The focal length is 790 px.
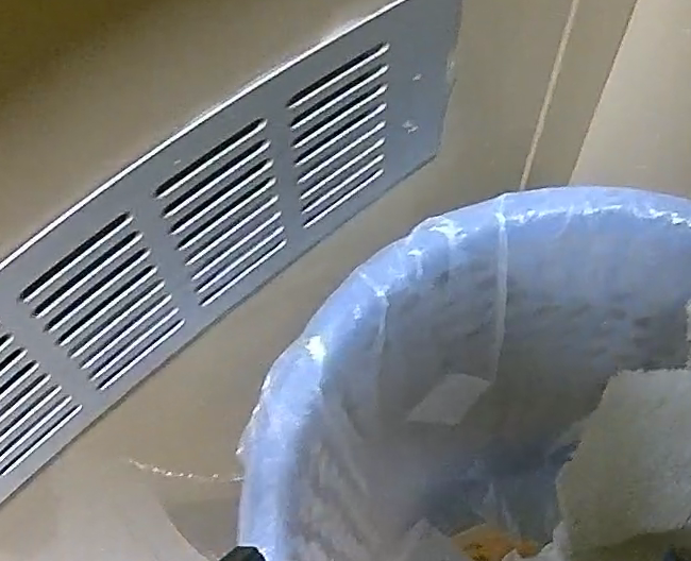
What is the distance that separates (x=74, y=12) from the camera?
0.395ft

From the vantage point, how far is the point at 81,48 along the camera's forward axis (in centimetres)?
12.7

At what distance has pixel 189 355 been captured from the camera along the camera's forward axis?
231 millimetres

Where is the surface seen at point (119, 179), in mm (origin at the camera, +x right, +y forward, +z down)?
(-46, 157, -21)

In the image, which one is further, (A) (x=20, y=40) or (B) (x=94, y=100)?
(B) (x=94, y=100)

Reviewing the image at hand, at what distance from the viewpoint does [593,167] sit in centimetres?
35.7

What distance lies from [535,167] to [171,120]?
205mm

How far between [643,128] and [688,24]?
0.061m

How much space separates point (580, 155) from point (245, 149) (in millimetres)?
225

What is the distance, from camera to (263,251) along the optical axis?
22.0cm

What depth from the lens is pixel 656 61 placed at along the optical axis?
28.4 centimetres

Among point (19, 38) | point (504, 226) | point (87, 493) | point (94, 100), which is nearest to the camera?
point (19, 38)

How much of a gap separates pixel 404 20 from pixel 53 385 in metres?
0.124

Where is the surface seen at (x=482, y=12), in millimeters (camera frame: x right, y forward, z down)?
(35, 208, -75)

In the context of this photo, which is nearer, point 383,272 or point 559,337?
point 383,272

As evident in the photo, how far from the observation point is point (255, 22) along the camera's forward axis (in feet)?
0.502

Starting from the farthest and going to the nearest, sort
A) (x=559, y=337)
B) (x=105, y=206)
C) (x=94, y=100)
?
(x=559, y=337)
(x=105, y=206)
(x=94, y=100)

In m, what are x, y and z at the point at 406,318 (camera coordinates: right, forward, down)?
(0.021, 0.272, 0.013)

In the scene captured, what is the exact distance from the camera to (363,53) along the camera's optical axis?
0.183 m

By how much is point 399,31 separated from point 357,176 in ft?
0.170

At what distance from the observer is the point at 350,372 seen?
10.16 inches

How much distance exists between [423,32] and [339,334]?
0.100 meters

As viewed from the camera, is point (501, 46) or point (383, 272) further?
point (383, 272)
